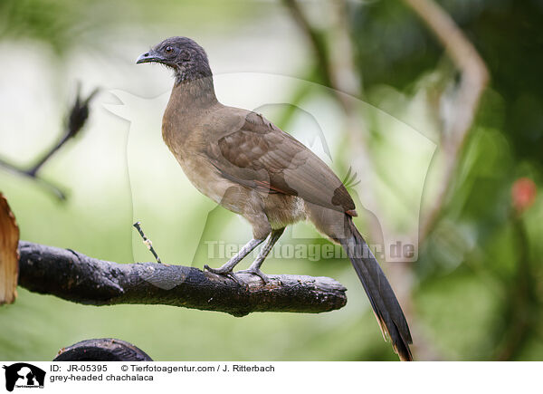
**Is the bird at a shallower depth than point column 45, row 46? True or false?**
True.

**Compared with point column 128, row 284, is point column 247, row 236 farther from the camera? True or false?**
True.

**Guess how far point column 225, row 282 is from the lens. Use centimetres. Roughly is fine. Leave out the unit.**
103

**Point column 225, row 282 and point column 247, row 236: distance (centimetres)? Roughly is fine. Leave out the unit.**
9

